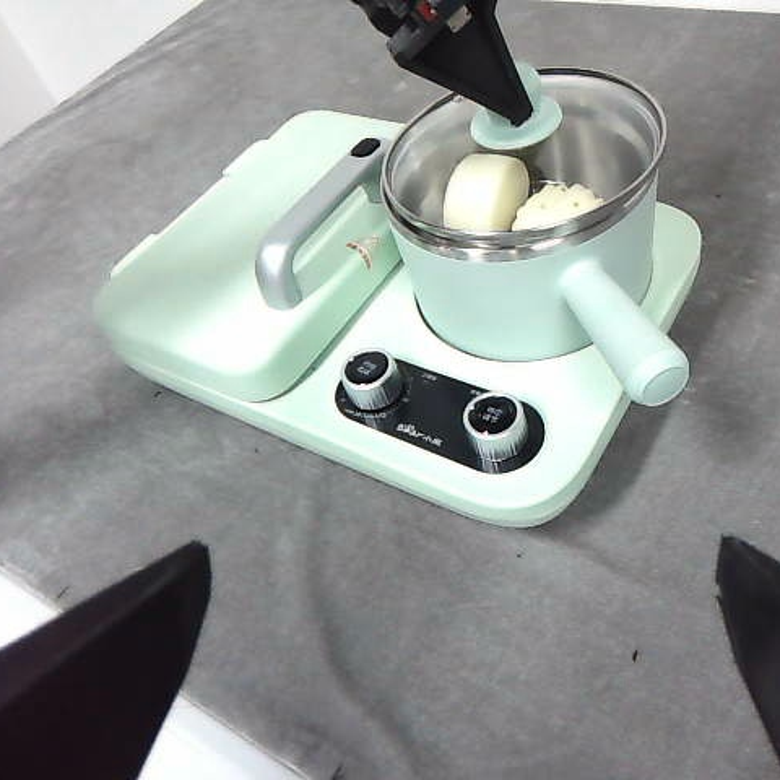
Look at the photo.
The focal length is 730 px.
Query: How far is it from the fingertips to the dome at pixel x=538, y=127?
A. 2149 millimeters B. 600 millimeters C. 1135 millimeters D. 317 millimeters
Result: D
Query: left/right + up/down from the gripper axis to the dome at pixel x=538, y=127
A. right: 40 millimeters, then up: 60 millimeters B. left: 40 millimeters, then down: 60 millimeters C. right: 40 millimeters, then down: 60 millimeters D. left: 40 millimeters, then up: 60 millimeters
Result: A
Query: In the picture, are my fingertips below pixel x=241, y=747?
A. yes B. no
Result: B
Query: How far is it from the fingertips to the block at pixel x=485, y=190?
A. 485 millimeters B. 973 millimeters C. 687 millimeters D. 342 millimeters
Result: D
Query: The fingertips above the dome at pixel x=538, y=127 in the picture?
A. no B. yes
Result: A
